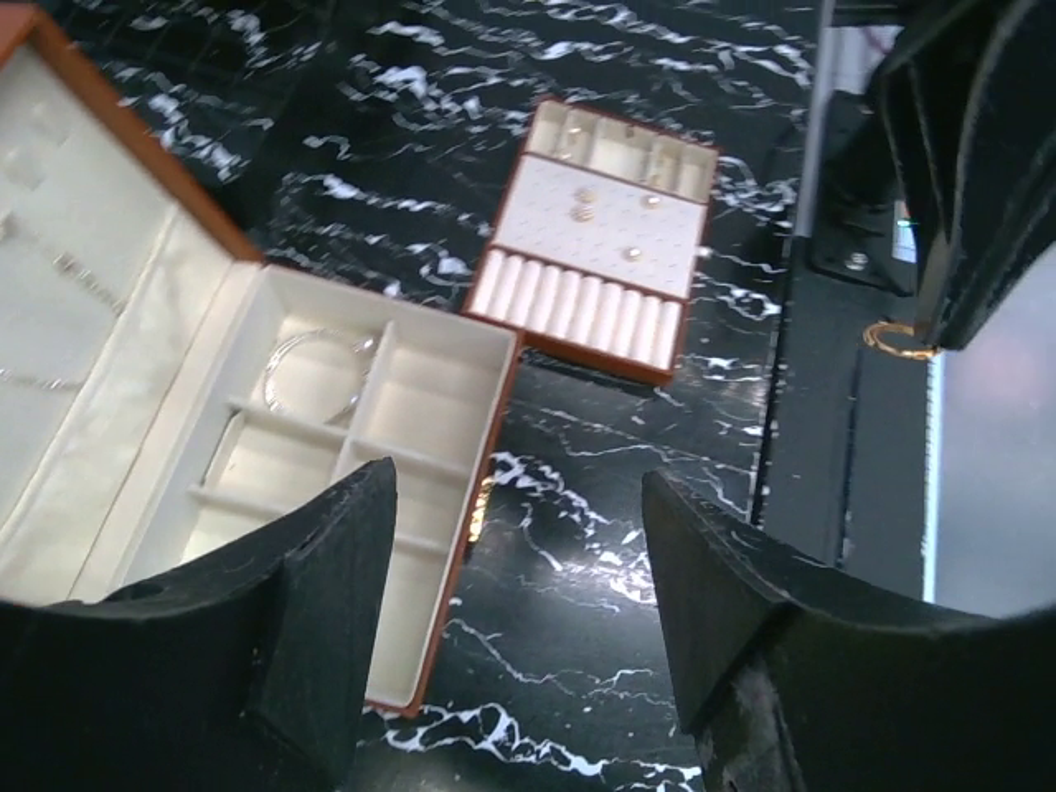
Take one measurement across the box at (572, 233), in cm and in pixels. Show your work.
Real size ≈ 15.1 cm
Opposite edges: (500, 211), (693, 270)
Size in pixels = √((693 - 500)² + (270 - 211)²) = 202 px
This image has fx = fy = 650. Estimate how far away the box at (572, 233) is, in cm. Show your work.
Depth = focal length · real size / size in pixels = 650 · 15.1 / 202 = 48.6 cm
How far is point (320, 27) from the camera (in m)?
0.555
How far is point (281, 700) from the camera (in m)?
0.079
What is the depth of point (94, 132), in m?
0.304
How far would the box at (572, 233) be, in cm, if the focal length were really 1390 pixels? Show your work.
Depth = focal length · real size / size in pixels = 1390 · 15.1 / 202 = 103.9 cm
